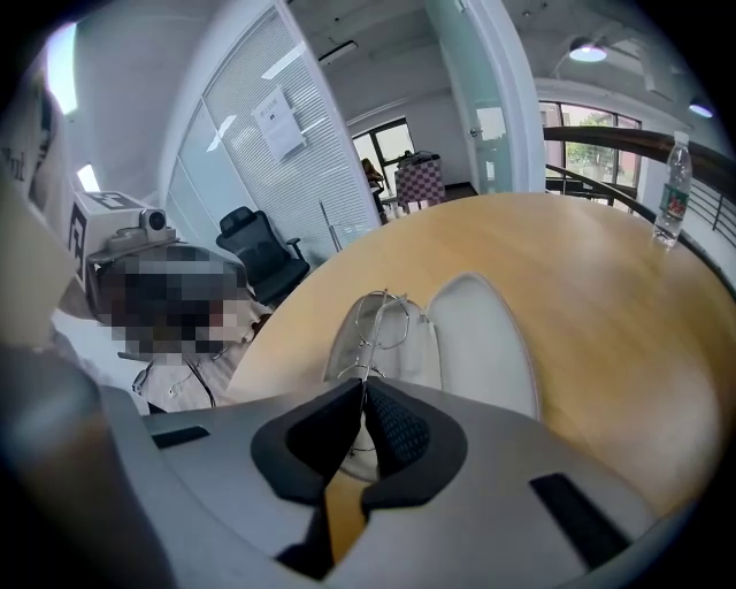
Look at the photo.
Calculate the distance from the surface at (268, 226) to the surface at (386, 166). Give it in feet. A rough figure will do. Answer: 11 ft
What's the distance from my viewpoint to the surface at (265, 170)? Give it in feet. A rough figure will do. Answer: 4 ft
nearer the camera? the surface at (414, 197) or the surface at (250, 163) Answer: the surface at (250, 163)
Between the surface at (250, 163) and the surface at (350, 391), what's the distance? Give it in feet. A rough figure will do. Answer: 6 ft
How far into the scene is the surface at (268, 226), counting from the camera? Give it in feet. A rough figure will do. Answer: 5 ft
